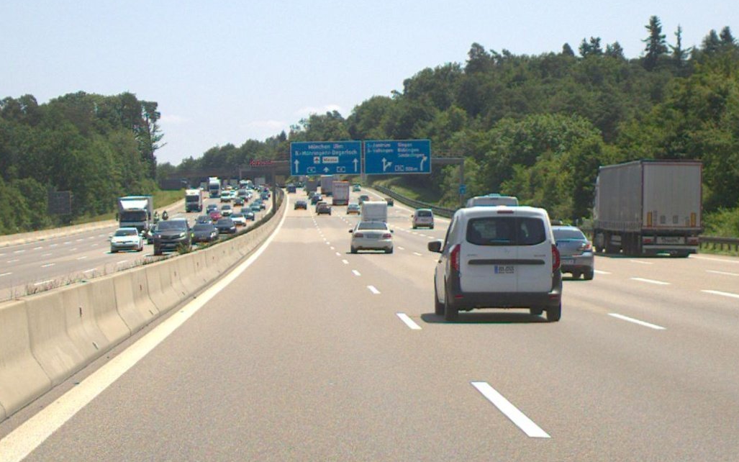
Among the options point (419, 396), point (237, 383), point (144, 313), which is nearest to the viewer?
point (419, 396)

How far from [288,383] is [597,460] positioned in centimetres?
774

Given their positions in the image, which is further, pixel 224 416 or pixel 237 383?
pixel 237 383

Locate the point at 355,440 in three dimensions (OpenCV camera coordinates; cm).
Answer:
(-10, 146, 1731)

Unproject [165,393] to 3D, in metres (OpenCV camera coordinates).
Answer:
(-1.79, 1.43, 21.63)

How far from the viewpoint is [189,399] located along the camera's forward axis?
2092 cm

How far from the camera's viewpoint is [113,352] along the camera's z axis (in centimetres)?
2715

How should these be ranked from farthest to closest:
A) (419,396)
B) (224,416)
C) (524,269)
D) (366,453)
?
(524,269), (419,396), (224,416), (366,453)

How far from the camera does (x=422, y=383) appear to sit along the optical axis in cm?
2331

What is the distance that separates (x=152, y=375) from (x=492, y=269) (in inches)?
518

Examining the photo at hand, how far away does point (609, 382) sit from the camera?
23694 millimetres

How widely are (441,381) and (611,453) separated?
7.46m

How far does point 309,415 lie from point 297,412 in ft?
1.85

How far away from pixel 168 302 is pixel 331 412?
18.6 metres

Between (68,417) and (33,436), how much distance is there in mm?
1592

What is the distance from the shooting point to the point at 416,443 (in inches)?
670

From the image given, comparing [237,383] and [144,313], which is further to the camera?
[144,313]

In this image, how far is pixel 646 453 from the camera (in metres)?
16.5

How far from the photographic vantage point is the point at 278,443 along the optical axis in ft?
55.6

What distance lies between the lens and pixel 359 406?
66.3ft

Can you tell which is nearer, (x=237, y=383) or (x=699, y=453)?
(x=699, y=453)

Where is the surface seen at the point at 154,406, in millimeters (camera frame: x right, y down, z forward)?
(-1740, 1416, 19900)

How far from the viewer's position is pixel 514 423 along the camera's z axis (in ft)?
61.6
